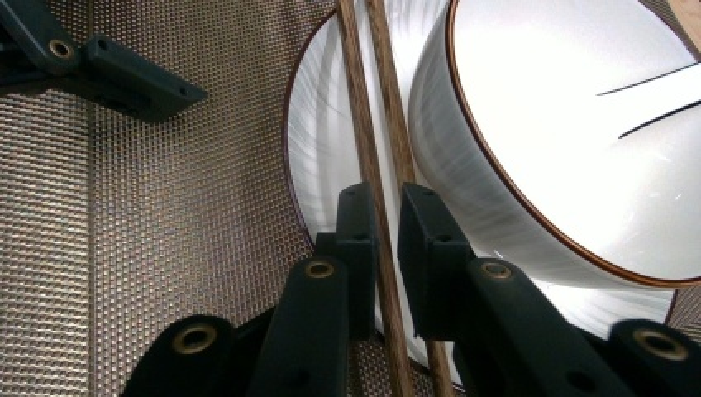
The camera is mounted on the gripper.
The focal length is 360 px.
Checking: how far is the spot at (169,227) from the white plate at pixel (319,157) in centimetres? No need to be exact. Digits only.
6

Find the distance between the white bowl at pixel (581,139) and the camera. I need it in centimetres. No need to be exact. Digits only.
14

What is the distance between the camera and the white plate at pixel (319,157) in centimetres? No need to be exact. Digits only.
12

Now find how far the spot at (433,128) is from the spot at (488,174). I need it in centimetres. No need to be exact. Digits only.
2

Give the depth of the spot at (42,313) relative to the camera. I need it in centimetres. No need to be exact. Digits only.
11

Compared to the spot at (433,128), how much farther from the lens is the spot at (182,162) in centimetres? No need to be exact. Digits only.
4

